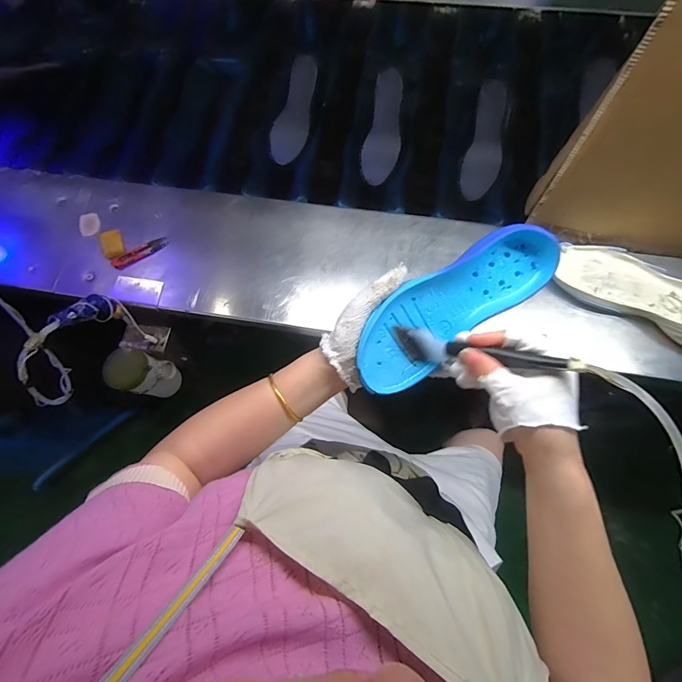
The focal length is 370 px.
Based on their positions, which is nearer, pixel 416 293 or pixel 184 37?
pixel 416 293

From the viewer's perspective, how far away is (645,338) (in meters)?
0.583

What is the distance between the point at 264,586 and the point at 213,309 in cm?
49.8

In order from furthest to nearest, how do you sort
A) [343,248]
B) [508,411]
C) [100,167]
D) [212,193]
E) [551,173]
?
[100,167] > [212,193] > [343,248] > [551,173] > [508,411]

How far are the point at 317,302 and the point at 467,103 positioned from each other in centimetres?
50.9

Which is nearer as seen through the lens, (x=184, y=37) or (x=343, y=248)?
(x=343, y=248)

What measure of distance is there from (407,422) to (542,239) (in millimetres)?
755

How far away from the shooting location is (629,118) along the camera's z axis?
42.0 cm

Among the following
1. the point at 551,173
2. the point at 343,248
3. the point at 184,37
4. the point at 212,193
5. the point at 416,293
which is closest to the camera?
the point at 416,293

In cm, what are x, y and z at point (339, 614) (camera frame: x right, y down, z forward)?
(-0.1, 16.2, 21.9)

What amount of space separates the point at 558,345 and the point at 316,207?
472 mm

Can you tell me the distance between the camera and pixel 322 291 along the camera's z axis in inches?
24.86

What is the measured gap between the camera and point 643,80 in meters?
0.382

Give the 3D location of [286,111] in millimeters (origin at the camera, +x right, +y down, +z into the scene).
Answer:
(-110, -466, 752)

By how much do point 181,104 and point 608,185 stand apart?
865 mm

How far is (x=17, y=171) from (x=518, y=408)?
3.269 feet

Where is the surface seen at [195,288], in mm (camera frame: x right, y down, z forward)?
(-257, -93, 657)

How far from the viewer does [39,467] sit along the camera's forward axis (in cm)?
118.3

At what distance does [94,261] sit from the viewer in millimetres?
678

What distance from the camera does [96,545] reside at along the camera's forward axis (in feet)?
0.727

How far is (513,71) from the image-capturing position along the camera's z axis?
824mm

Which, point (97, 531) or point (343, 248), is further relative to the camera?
point (343, 248)

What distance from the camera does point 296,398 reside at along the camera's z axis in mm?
387
